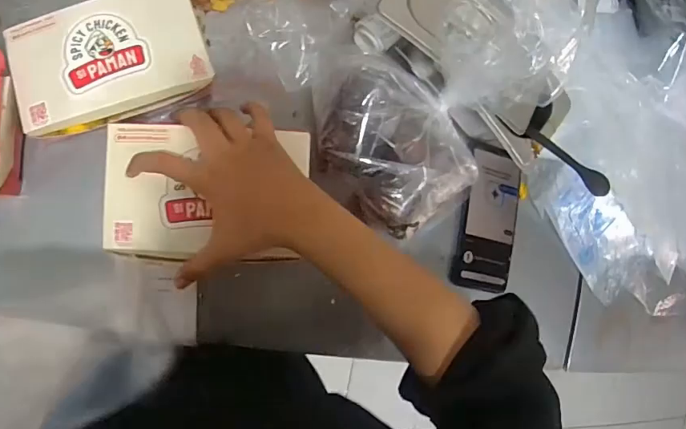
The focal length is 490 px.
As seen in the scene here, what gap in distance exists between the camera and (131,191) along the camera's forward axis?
377mm

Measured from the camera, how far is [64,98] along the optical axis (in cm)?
36.0

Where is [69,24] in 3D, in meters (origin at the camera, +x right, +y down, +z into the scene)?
(-0.225, -0.177, 0.364)

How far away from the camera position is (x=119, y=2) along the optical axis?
37.6 cm

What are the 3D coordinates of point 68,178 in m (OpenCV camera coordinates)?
(-0.267, -0.041, 0.432)

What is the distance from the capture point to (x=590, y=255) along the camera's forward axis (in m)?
0.584

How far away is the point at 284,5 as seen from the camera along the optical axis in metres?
0.488

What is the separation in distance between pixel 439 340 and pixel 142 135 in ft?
0.931

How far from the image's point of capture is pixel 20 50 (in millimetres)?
350

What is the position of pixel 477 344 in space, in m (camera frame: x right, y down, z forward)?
(0.096, 0.083, 0.320)

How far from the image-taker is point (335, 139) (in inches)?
16.97

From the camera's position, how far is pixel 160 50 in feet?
1.264

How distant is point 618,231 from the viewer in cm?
57.6
